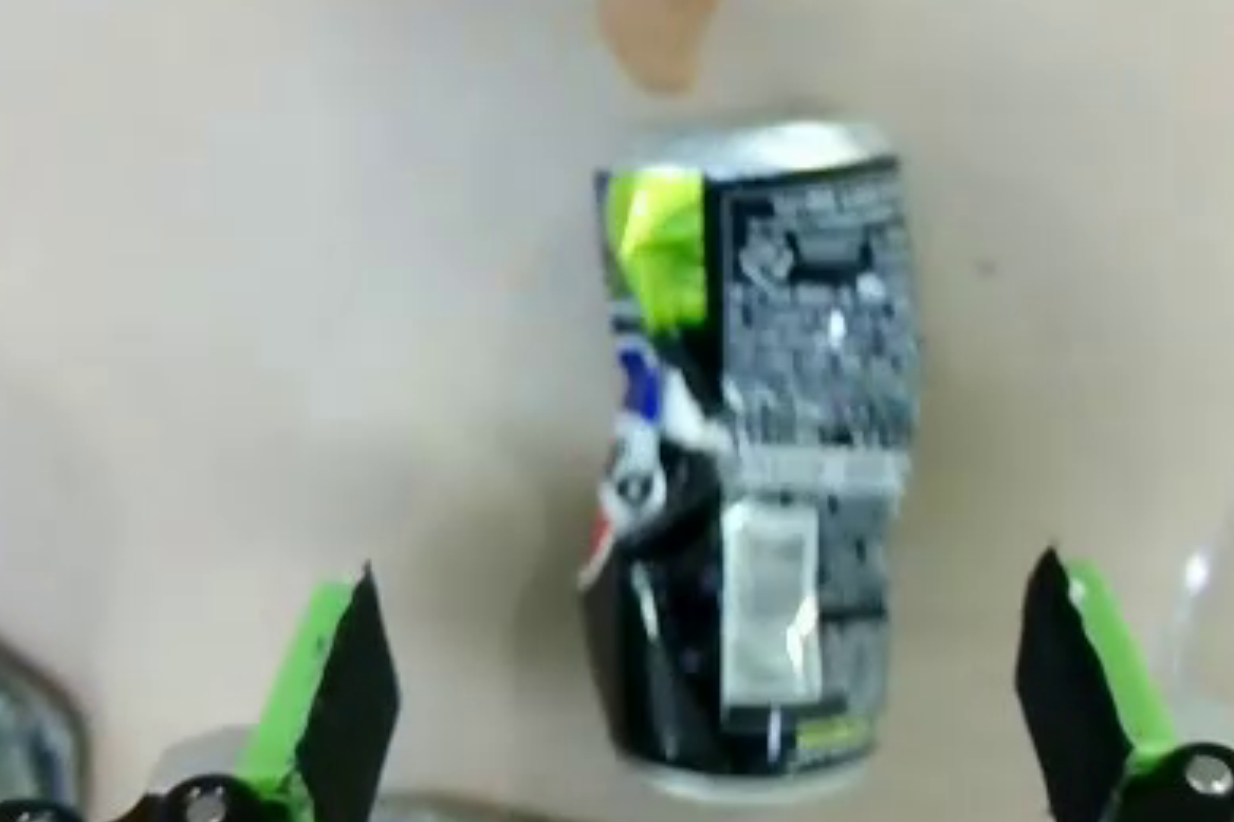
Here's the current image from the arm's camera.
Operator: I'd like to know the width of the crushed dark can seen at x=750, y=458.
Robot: 5.1 cm
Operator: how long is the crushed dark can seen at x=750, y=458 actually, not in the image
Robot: 11.0 cm
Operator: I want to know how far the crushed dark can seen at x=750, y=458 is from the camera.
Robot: 18.5 cm
